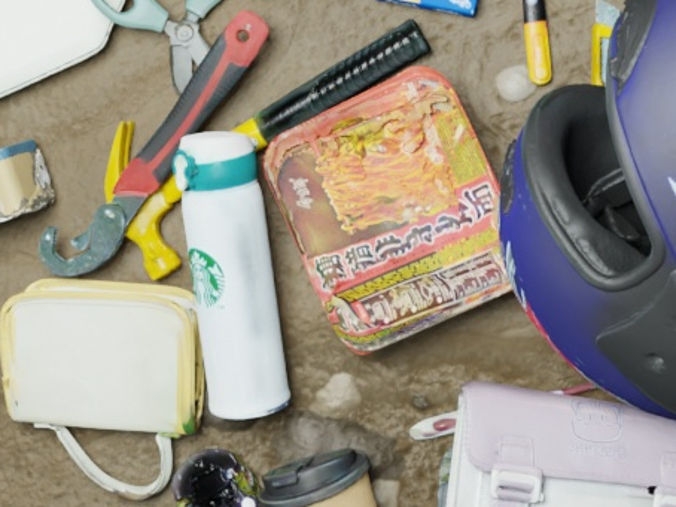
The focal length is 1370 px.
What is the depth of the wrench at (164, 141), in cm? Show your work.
Edges: (268, 27), (50, 273)
Real span parallel to the image plane ≈ 26.8 cm
Span in pixels = √((268 − 50)² + (273 − 27)²) = 329 px
Depth = focal length × real span / span in pixels = 1370 × 26.8 / 329 = 111.6 cm
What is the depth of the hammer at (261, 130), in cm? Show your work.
Edges: (142, 264), (419, 25)
Real span parallel to the image plane ≈ 29.9 cm
Span in pixels = √((419 − 142)² + (264 − 25)²) = 366 px
Depth = focal length × real span / span in pixels = 1370 × 29.9 / 366 = 111.9 cm
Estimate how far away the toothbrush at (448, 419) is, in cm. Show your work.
Edges: (411, 437), (589, 384)
Real span parallel to the image plane ≈ 14.7 cm
Span in pixels = √((589 − 411)² + (437 − 384)²) = 186 px
Depth = focal length × real span / span in pixels = 1370 × 14.7 / 186 = 108.3 cm
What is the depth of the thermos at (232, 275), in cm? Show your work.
Edges: (212, 130), (250, 420)
Real span parallel to the image plane ≈ 23.1 cm
Span in pixels = √((250 − 212)² + (420 − 130)²) = 292 px
Depth = focal length × real span / span in pixels = 1370 × 23.1 / 292 = 108.4 cm
